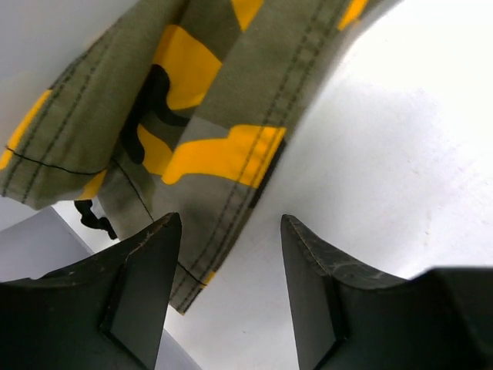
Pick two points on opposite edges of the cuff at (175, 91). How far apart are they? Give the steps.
True size ≈ 8.6 cm
Edge pixels: (98, 40), (275, 157)
Apparent size = sqrt((275 - 98)^2 + (157 - 40)^2) = 212 px
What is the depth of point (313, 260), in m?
0.088
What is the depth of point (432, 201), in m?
0.123
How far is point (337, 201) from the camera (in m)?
0.138
